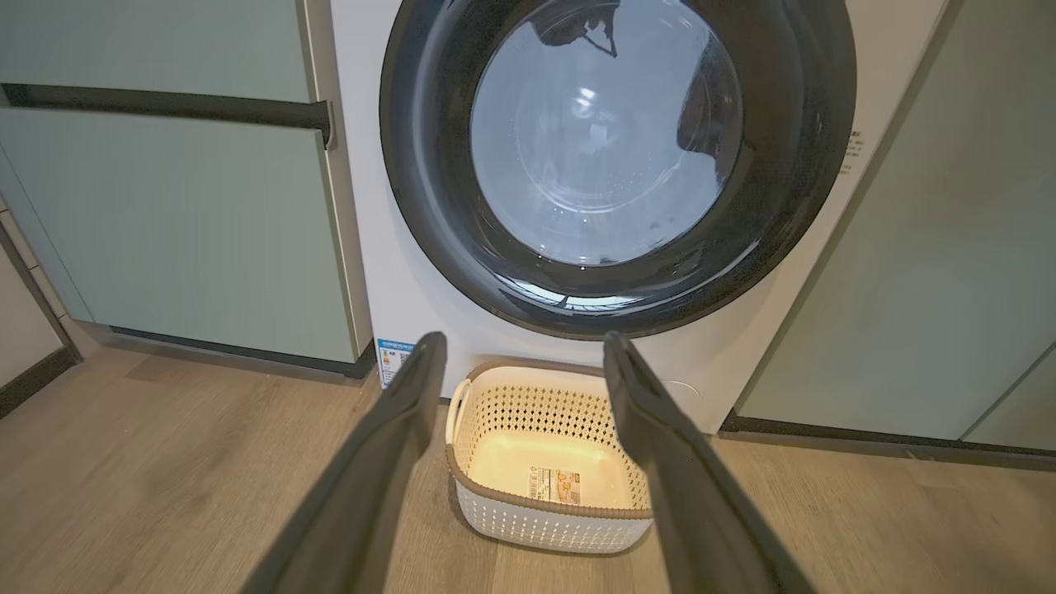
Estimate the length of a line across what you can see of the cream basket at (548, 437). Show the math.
Actual size ≈ 24.9 cm
Edge pixels: (548, 363), (548, 548)
Size in the image = 548 - 363 = 185 px
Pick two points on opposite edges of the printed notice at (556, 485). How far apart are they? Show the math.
Actual size ≈ 7.9 cm
Edge pixels: (529, 482), (580, 488)
Size in the image = √((580 - 529)² + (488 - 482)²) = 51 px
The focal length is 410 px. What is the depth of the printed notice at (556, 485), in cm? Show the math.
Depth = focal length · actual size / size in the image = 410 · 7.9 / 51 = 63.5 cm
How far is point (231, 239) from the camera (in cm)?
57.8
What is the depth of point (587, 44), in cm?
40.9
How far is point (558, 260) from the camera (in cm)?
53.6
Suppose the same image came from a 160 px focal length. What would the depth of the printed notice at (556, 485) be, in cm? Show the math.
Depth = focal length · actual size / size in the image = 160 · 7.9 / 51 = 24.8 cm
